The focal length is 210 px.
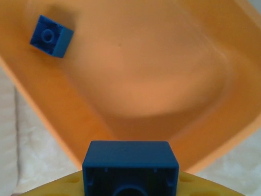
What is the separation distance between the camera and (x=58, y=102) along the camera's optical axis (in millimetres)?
188

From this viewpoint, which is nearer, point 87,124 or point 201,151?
point 201,151

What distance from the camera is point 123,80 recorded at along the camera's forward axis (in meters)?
0.213

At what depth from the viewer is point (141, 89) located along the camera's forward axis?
0.209 meters

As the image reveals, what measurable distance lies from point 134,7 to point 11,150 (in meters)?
0.205

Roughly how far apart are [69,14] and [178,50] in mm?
122

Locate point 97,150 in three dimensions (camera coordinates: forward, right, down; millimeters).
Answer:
(74, -12, 19)

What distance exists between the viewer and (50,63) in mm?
219

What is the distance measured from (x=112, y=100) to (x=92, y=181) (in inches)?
5.92

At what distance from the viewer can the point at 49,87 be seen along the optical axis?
193 mm

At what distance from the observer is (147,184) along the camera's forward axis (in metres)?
0.072

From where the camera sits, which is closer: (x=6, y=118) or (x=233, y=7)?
(x=233, y=7)

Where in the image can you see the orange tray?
(176, 79)

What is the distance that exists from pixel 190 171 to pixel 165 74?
0.096 meters

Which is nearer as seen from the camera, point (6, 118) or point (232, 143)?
point (232, 143)

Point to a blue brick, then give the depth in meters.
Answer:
(129, 181), 0.070 meters

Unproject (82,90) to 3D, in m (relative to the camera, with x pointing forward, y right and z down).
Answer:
(0.221, -0.051, -0.008)

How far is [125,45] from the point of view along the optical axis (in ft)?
0.691

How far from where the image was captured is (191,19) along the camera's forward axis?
0.643 feet
